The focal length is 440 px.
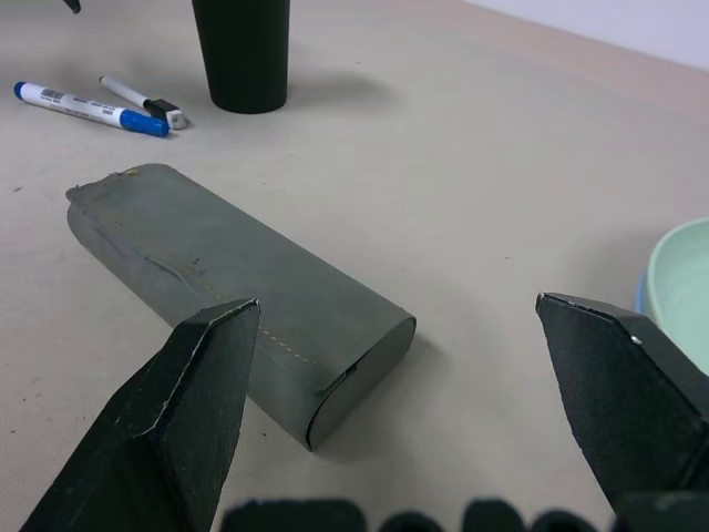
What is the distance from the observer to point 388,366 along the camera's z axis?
157 mm

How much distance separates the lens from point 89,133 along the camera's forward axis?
0.276 metres

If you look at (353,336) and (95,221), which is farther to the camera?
(95,221)

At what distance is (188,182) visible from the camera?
0.199 m

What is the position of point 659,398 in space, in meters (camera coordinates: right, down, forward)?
(0.046, 0.020, 0.064)

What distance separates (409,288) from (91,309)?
131mm

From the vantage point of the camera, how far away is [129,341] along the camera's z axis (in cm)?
16.4

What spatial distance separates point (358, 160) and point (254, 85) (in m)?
0.095

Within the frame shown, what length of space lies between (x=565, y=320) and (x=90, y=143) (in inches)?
11.11

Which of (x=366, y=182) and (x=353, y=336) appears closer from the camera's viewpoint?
(x=353, y=336)

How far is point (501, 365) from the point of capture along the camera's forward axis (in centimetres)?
16.7

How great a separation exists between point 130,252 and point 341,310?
0.083 meters

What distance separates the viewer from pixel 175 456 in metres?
0.062

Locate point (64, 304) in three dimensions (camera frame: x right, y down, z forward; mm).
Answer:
(-114, 16, 175)

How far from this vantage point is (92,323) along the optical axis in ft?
0.554

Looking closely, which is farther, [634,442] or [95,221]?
[95,221]

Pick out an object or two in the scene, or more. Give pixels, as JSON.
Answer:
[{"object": "light blue plate", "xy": [639, 294]}]

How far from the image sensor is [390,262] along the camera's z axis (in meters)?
0.205
